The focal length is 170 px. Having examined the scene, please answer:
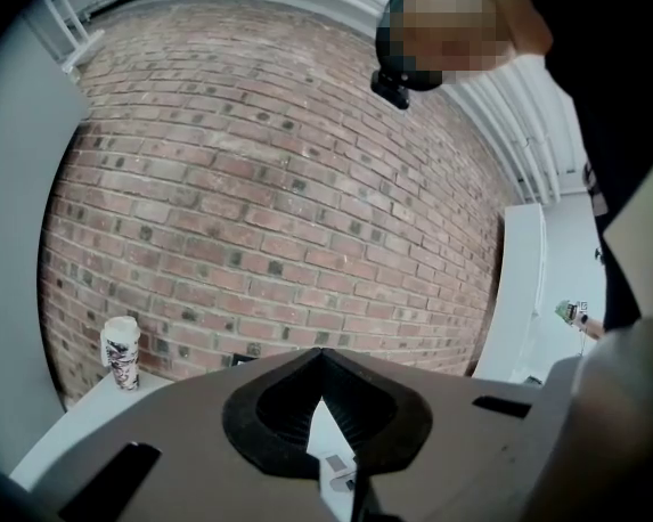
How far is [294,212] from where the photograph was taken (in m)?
0.44

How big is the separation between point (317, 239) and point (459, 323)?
2.854 feet

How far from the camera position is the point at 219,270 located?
14.87 inches

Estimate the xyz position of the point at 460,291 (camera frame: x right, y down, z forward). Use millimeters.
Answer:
(671, 145, 731)

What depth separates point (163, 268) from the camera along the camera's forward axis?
32.5 centimetres

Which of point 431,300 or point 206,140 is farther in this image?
point 431,300

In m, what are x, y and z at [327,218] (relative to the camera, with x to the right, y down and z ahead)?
(0.004, -0.120, 0.473)

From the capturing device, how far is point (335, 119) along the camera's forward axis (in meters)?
0.47

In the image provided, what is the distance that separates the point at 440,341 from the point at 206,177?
108.8cm

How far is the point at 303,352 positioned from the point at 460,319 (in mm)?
1008

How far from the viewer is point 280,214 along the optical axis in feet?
1.40

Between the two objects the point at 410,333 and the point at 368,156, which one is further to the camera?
the point at 410,333

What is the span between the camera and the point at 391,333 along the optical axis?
0.57 meters

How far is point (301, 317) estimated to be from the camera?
1.494ft

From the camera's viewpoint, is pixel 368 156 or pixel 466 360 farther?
pixel 466 360

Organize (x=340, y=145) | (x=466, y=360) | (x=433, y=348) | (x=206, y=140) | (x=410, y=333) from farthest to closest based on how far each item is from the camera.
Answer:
(x=466, y=360) → (x=433, y=348) → (x=410, y=333) → (x=340, y=145) → (x=206, y=140)

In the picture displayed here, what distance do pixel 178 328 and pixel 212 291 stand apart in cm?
14.5

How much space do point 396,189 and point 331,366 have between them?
0.61 m

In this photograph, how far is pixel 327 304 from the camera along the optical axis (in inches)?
18.97

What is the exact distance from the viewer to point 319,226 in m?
0.47

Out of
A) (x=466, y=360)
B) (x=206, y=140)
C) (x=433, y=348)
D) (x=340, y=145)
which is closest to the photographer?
(x=206, y=140)

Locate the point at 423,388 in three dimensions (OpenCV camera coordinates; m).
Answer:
(0.043, 0.055, 0.059)

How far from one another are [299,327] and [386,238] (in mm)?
388
